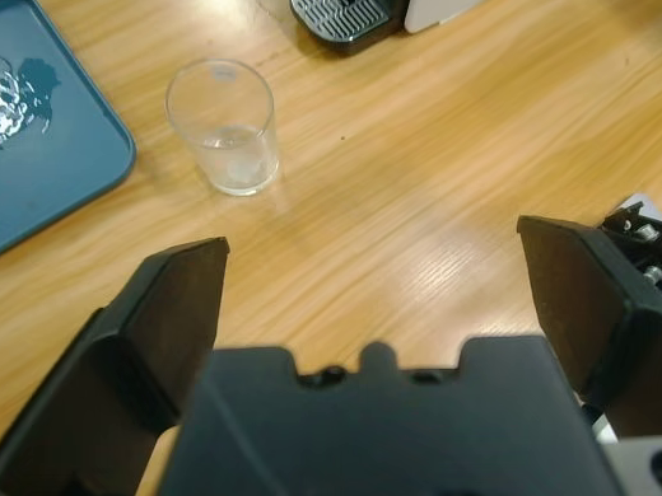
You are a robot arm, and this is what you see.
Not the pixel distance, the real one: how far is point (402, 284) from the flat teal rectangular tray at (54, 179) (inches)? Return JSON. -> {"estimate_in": 12.0}
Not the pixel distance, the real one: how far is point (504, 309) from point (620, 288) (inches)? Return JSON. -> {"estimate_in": 10.9}
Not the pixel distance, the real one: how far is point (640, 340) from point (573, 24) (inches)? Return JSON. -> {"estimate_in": 19.7}
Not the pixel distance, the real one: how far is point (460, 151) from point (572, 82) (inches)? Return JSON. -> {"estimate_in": 6.5}
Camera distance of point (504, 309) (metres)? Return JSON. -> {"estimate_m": 0.326}
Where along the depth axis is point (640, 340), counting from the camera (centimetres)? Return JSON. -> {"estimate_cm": 6.8}
